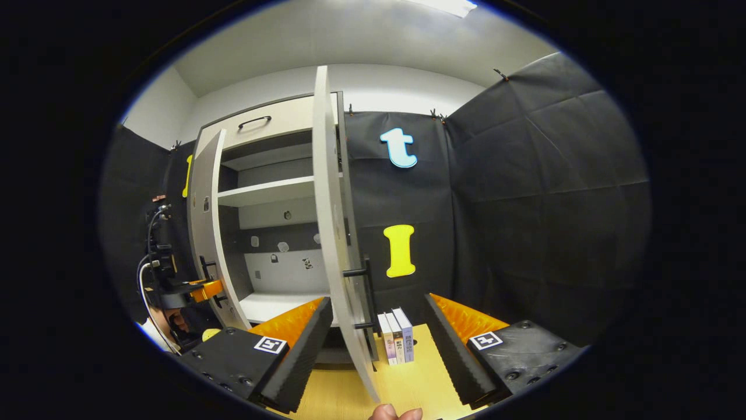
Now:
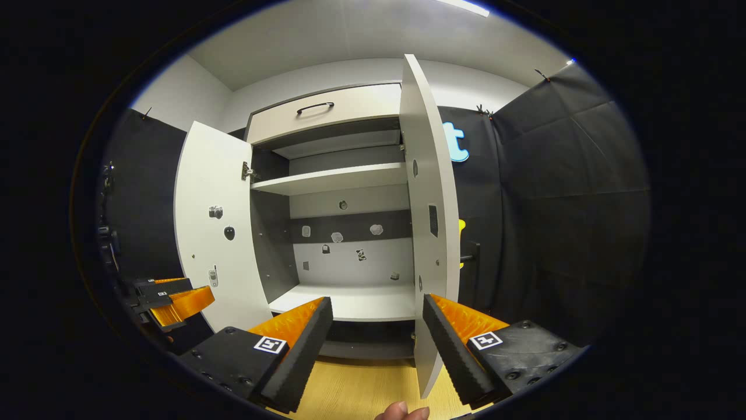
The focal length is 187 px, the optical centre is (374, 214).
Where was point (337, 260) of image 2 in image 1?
[285, 269]
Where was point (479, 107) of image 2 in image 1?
[432, 111]
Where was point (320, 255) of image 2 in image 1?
[269, 264]
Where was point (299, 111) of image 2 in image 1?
[241, 125]
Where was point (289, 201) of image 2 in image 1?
[238, 212]
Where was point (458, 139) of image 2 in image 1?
[406, 144]
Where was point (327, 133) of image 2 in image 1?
[266, 146]
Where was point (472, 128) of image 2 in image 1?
[423, 133]
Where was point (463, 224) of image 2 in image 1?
[411, 229]
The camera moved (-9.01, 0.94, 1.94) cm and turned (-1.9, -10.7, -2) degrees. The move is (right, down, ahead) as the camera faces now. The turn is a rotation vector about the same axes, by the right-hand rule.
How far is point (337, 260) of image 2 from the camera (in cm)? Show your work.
In image 1: (285, 269)
Lens distortion: too large to triangulate
Depth by eye ≈ 70.9 cm
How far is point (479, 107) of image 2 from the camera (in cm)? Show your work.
In image 1: (432, 111)
Lens distortion: too large to triangulate
Depth by eye ≈ 92.8 cm
